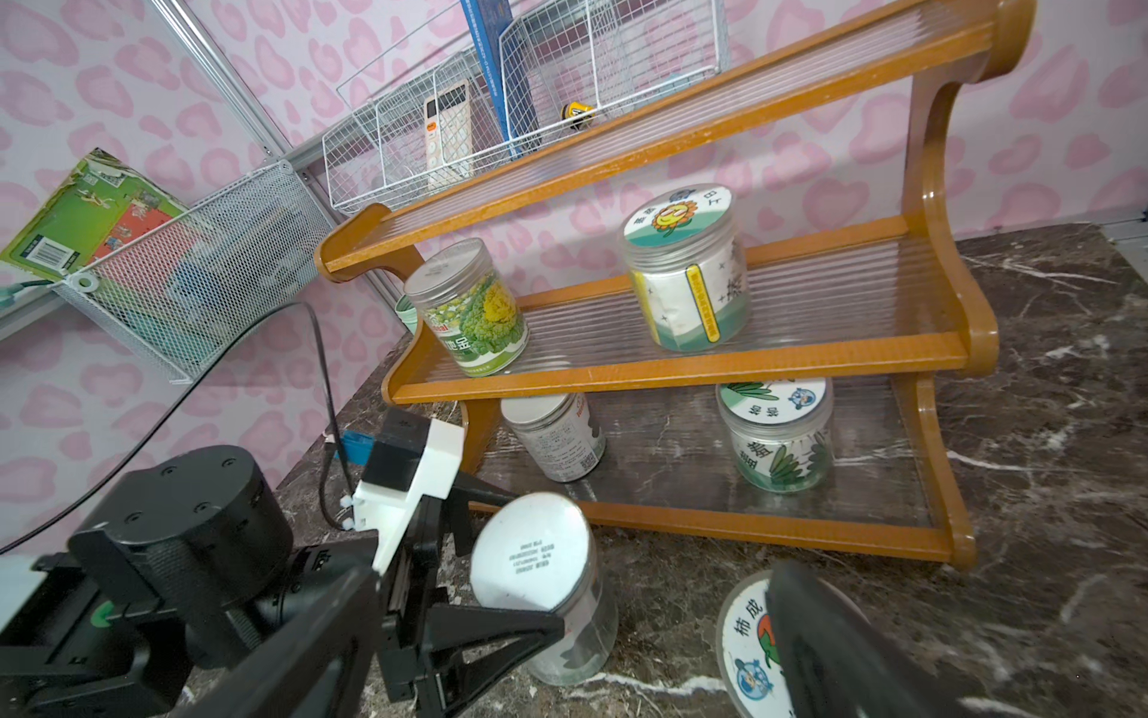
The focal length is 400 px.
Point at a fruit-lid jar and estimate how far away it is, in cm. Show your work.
Pixel: (683, 252)
Edge pixels: (632, 280), (744, 258)
Size in pixels = sqrt((744 - 632)^2 + (280 - 258)^2) = 114 px
True size: about 7.8 cm
Distance from the camera = focal length * true size / size in pixels = 400 * 7.8 / 114 = 27.4 cm
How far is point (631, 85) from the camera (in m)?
0.532
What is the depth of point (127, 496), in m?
0.193
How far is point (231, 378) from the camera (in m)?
0.719
